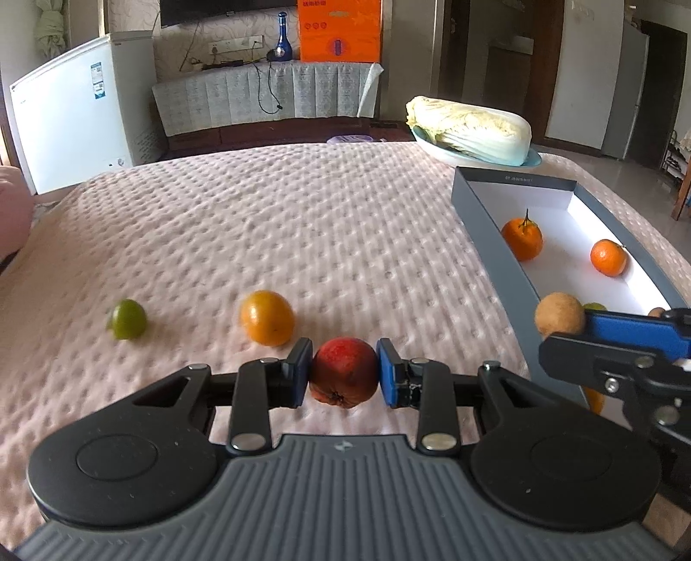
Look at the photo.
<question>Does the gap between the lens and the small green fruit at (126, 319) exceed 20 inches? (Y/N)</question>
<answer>N</answer>
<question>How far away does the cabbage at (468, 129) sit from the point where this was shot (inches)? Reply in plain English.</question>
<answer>Measured from the camera, the cabbage at (468, 129) is 16.0 inches away.</answer>
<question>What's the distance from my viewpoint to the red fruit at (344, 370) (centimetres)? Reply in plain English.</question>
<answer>In camera coordinates, the red fruit at (344, 370) has a depth of 13.1 centimetres.</answer>
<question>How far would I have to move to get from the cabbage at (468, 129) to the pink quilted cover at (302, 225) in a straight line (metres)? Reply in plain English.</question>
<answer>Straight-line distance, the cabbage at (468, 129) to the pink quilted cover at (302, 225): 0.288 metres.</answer>
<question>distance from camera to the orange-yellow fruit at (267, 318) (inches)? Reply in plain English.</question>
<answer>The camera sees the orange-yellow fruit at (267, 318) at a depth of 7.3 inches.</answer>
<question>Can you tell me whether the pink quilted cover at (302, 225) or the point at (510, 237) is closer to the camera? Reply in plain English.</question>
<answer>Of the pink quilted cover at (302, 225) and the point at (510, 237), the lower depth value goes to the point at (510, 237).</answer>
